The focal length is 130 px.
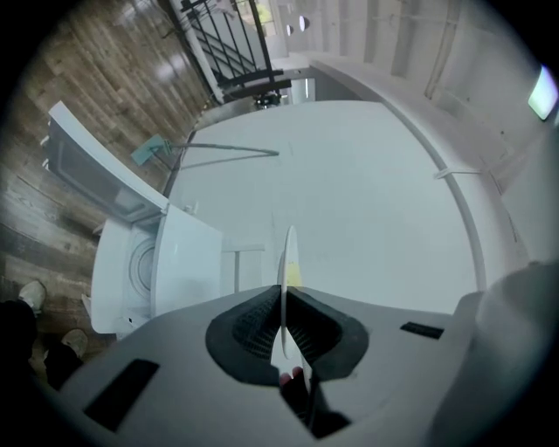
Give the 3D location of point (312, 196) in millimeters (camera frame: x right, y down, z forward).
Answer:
(146, -122, 608)

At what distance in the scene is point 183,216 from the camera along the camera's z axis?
0.328 m

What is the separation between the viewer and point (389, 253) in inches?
18.11

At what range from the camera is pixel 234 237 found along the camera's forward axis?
0.589 m

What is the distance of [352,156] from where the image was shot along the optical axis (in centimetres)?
66.6

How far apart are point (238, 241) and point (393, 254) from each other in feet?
2.254

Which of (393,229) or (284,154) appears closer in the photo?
(393,229)

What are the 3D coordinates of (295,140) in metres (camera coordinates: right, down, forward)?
(0.093, -0.531, 0.774)

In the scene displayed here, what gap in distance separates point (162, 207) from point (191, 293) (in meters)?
0.247

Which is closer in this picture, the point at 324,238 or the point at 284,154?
the point at 324,238

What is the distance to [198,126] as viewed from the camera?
1299 mm

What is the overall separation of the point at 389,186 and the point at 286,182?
545 millimetres

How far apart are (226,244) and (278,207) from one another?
11.58 inches

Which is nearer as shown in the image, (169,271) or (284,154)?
(169,271)

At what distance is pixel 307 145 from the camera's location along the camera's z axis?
0.745 m

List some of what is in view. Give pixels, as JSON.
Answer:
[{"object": "plate", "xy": [286, 263]}, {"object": "microwave", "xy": [144, 271]}]

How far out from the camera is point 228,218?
0.632 m

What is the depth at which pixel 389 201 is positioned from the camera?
54.0 cm
